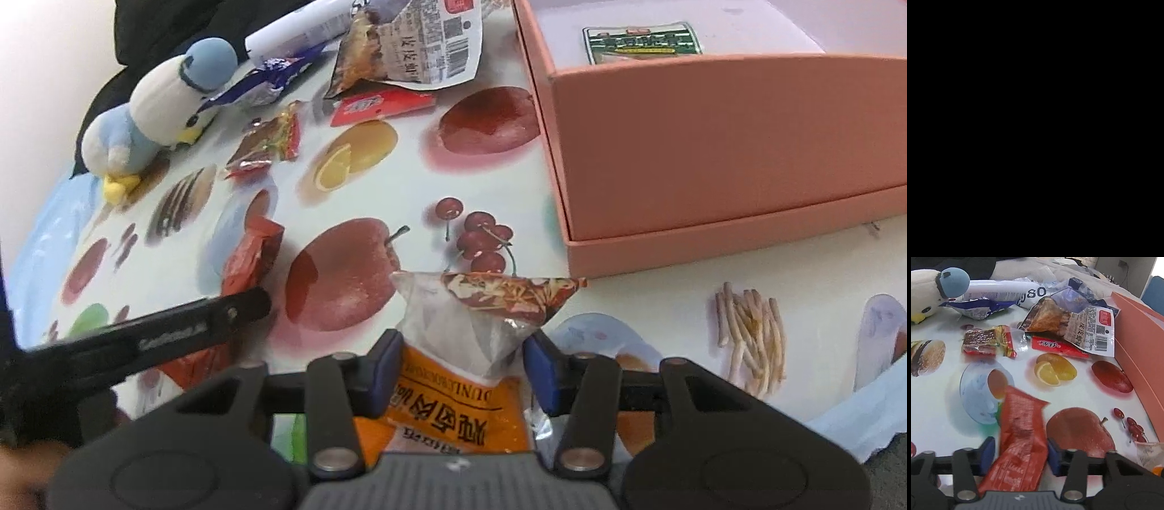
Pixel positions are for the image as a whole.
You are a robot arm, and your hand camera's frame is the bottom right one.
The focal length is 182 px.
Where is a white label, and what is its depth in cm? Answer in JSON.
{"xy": [1071, 322], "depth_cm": 29.5}
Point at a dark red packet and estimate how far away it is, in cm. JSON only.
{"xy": [987, 343], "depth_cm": 26.0}
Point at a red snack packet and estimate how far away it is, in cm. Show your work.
Position in the image: (1020, 436)
Edges: (999, 441), (1047, 454)
Size in pixels = √((1047 − 999)² + (454 − 441)²) = 50 px
Real size ≈ 3.9 cm
Depth = focal length × real size / size in pixels = 182 × 3.9 / 50 = 14.2 cm
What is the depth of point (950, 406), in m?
0.19
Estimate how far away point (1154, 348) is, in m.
0.23
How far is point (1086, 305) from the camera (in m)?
0.30
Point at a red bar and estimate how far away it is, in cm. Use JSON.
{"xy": [1057, 347], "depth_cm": 30.4}
